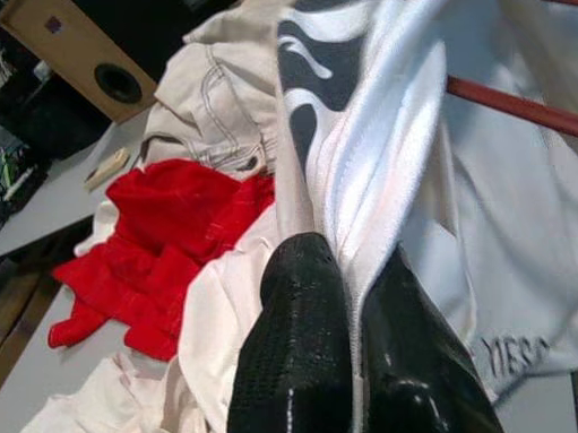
Tell me which of point [244, 29] and point [365, 328] sits nearer to the lens.
point [365, 328]
depth of point [80, 348]
Measure in cm. Leave out the unit.
56.4
What distance is point [138, 191] from the camera at, in cm? Leave out the unit.
49.7
